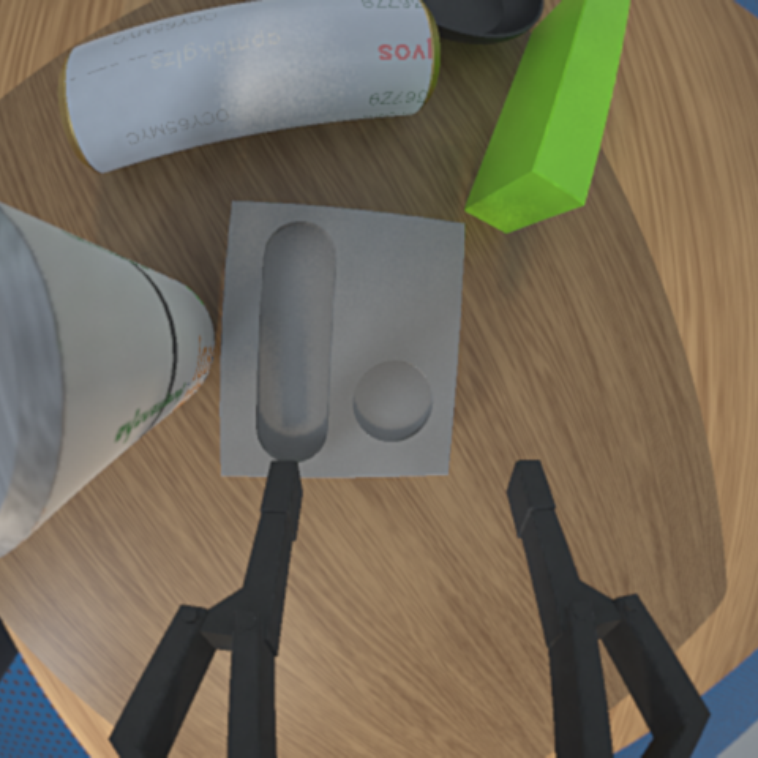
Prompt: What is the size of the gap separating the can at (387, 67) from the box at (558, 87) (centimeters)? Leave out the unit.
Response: 3.7

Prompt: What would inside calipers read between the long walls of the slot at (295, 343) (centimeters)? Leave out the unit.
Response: 2.5

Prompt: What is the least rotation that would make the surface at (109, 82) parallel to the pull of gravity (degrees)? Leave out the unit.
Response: 72

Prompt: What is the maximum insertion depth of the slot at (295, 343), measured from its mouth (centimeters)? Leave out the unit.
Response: 0.7

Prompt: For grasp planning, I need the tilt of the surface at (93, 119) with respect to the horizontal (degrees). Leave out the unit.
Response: 42

